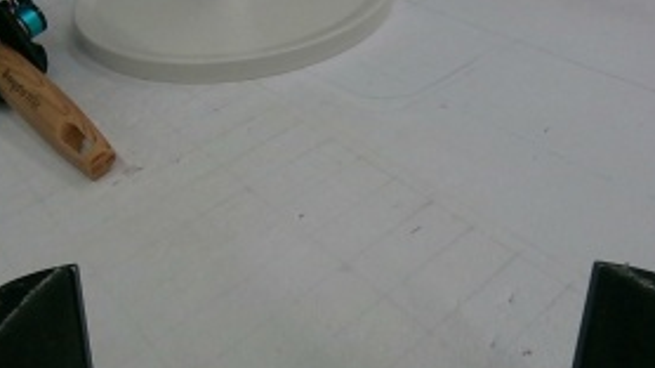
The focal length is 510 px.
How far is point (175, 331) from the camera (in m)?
0.172
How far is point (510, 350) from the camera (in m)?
0.157
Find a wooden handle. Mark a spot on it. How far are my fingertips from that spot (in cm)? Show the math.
Where the fingertips would meet: at (315, 291), depth ≈ 11.2 cm
Wooden handle: at (38, 100), depth ≈ 24.3 cm
Ahead = object depth - fingertip depth = 24.3 - 11.2 = 13.1 cm
Right of the fingertips ≈ -12.1 cm
Down from the fingertips ≈ -8.3 cm
Straight-line distance = √(ahead² + right² + down²) = √(13.1² + (-12.1)² + (-8.3)²) = 19.7 cm
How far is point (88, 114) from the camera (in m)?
0.267
